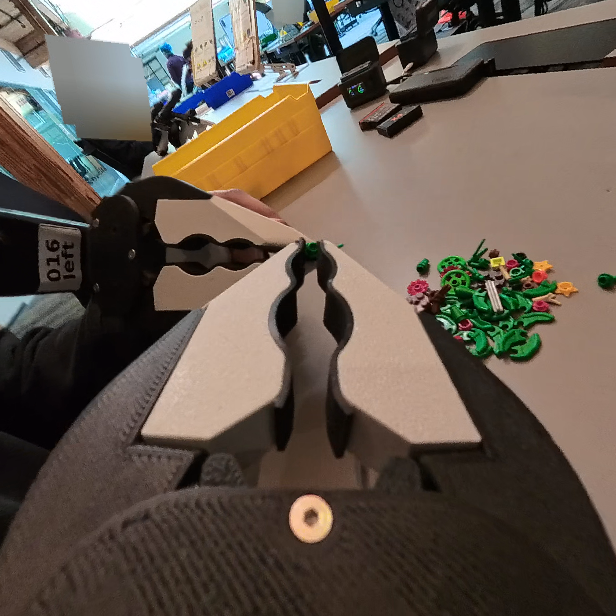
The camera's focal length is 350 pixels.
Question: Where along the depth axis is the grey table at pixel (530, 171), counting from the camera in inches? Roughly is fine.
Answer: about 11 inches

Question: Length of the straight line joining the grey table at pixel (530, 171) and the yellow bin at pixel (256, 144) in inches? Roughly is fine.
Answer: about 14 inches

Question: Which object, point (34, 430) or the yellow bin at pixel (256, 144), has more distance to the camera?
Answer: the yellow bin at pixel (256, 144)

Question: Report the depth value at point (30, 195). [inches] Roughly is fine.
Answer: about 49 inches

